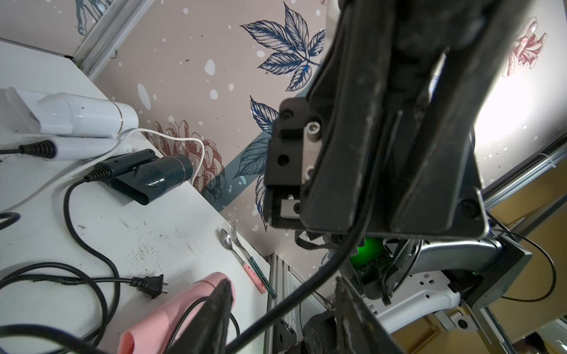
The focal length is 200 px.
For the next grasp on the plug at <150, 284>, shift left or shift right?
left

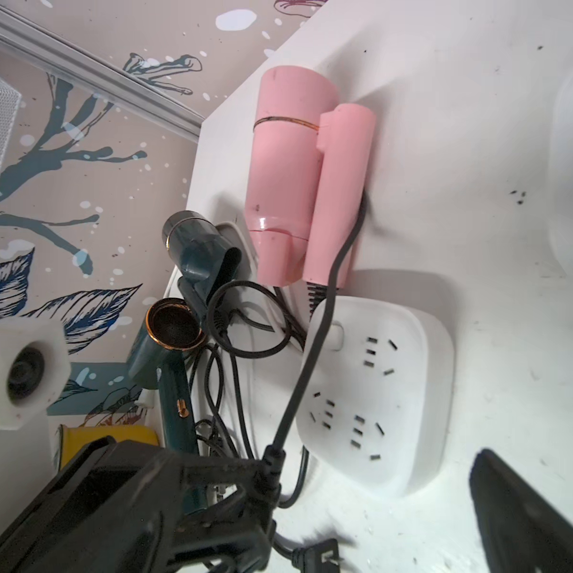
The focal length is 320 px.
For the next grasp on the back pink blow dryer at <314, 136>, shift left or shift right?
left

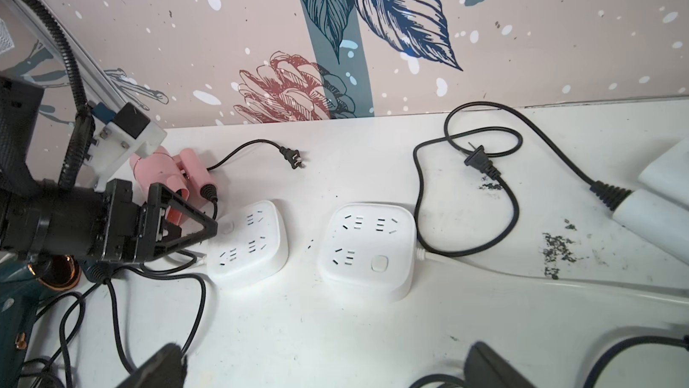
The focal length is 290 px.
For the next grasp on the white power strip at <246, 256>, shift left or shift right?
left

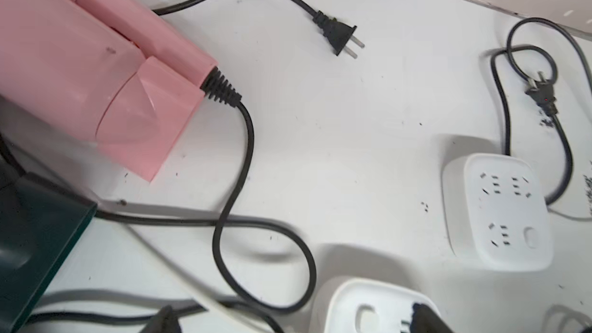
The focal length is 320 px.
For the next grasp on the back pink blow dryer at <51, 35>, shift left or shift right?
left

